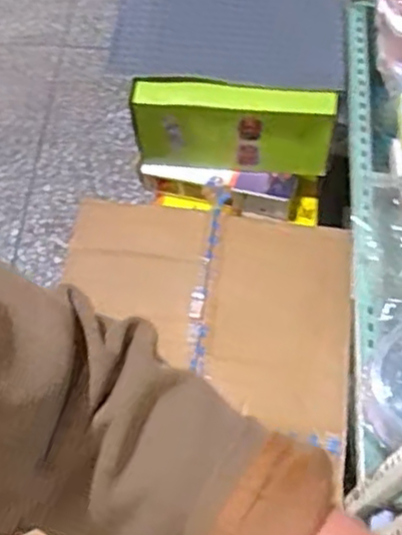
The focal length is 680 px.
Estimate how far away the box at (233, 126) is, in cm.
119.6
